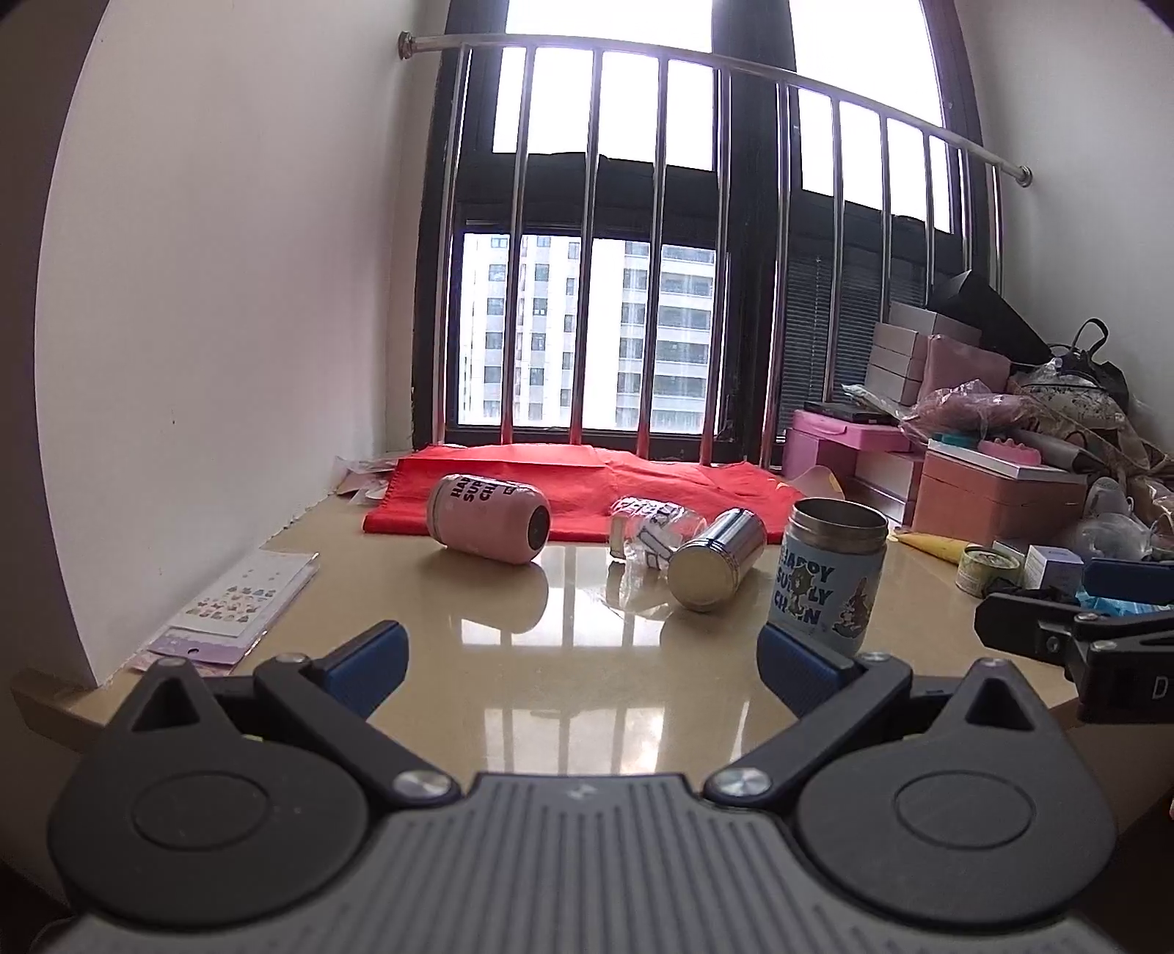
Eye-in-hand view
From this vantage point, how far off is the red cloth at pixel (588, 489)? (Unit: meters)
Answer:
around 0.750m
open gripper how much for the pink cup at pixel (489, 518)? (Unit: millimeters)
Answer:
around 79mm
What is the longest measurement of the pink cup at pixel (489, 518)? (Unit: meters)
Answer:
around 0.129m
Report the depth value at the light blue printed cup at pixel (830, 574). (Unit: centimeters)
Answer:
around 34.5cm
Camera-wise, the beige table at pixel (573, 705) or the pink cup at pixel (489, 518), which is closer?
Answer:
the beige table
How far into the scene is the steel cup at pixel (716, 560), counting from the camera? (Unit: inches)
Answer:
around 17.6in
